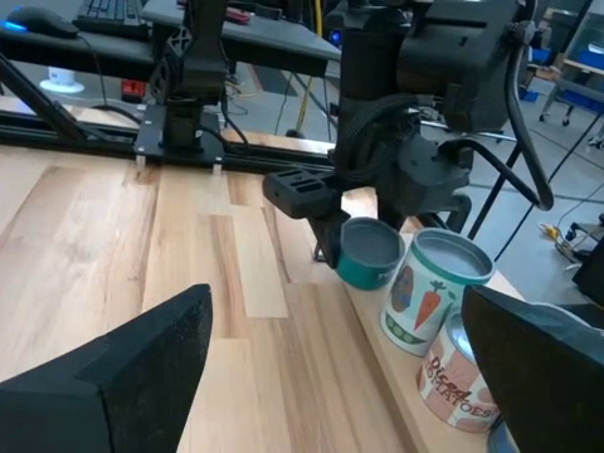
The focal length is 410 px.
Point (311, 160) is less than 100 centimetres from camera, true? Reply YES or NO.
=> YES
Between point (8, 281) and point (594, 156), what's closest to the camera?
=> point (8, 281)
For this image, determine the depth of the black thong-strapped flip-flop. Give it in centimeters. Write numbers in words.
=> not in the image
